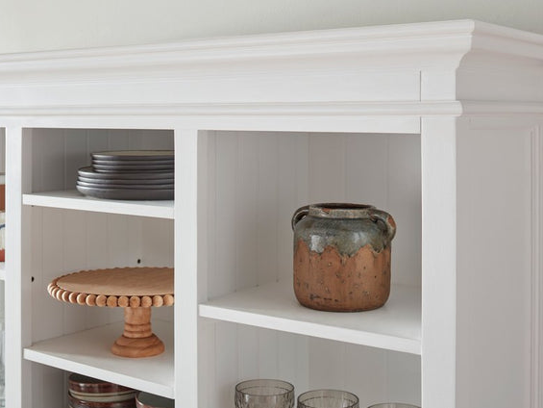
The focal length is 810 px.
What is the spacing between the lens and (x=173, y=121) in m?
1.32

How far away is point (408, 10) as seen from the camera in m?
1.53

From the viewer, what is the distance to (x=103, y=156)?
1499 mm

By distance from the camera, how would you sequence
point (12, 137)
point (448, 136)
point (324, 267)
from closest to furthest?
point (448, 136)
point (324, 267)
point (12, 137)

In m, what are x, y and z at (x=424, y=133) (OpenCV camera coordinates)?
(0.20, -0.09, 1.07)

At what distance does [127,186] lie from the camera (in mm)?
1467

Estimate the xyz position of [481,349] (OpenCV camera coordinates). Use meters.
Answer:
(0.29, 0.20, 1.15)

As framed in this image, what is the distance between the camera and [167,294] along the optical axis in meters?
1.48

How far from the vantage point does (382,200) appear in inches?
60.3

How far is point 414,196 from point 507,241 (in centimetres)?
30

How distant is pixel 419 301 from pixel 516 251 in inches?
8.1

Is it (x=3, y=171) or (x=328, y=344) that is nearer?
(x=328, y=344)

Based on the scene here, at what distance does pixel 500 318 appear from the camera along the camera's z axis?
1198 millimetres

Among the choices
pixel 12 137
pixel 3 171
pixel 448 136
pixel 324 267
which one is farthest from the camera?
pixel 3 171

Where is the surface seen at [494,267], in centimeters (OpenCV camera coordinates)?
(32, 9, 117)

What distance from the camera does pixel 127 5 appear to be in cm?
196

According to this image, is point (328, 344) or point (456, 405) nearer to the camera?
point (456, 405)

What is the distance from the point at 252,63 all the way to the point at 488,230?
412 mm

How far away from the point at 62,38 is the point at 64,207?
753 millimetres

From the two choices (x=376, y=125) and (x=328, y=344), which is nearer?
(x=376, y=125)

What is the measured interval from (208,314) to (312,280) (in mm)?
184

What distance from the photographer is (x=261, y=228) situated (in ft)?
4.78

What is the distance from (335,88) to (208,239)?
357 millimetres
